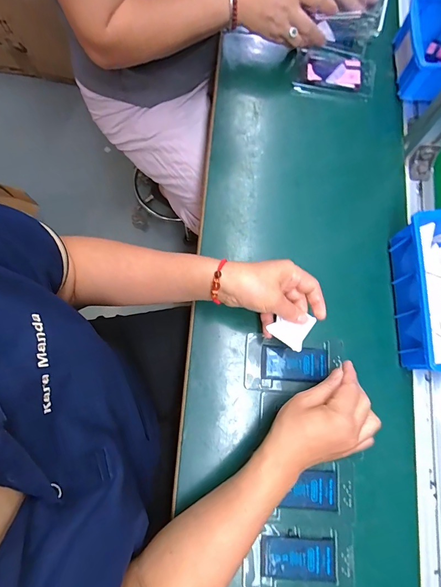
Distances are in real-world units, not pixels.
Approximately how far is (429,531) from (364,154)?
53.0 centimetres

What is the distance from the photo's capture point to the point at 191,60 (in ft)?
2.200

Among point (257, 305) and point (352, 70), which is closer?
point (257, 305)

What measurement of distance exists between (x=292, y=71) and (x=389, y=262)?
1.195ft

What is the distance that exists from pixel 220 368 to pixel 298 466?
5.96 inches

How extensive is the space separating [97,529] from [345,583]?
1.014 ft

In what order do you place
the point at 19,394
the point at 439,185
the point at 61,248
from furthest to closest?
the point at 439,185 → the point at 61,248 → the point at 19,394

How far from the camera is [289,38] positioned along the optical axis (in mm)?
527

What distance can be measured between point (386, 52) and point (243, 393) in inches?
24.05

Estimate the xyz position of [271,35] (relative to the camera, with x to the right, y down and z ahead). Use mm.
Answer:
(76, -385, 523)

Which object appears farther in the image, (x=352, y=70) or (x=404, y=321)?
(x=352, y=70)

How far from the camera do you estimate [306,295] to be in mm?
390

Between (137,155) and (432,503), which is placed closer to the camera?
(432,503)

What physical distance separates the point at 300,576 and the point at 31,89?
185.7 cm

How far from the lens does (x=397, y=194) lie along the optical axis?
1.683 feet

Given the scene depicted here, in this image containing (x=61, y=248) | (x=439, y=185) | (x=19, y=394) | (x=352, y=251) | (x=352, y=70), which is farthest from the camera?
(x=439, y=185)

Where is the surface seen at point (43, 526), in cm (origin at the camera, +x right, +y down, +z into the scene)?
(-11.4, 15.1, 19.2)

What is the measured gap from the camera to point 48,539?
0.636 feet

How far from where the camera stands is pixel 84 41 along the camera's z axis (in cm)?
51.3

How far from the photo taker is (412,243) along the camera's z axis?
16.85 inches

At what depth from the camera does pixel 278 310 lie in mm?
368

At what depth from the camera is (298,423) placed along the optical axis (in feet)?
1.062

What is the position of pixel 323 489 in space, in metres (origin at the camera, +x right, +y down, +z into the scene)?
(0.125, 0.240, 0.379)
